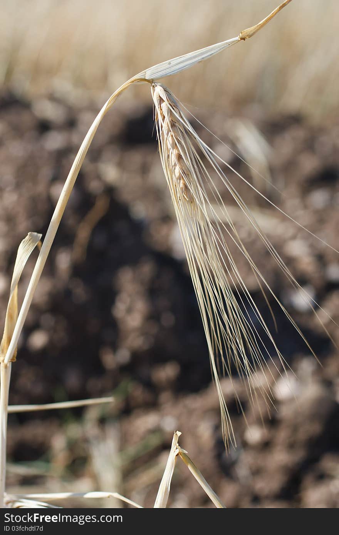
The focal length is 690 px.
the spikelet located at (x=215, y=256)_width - 1.8 in.
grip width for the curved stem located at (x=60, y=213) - 0.2 in.
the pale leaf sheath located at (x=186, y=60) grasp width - 0.3 in.
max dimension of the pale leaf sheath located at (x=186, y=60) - 2.1 in.
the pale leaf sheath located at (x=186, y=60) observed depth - 13.8 in.
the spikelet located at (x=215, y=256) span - 7.7 in.
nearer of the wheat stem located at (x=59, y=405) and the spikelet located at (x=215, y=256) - The spikelet.
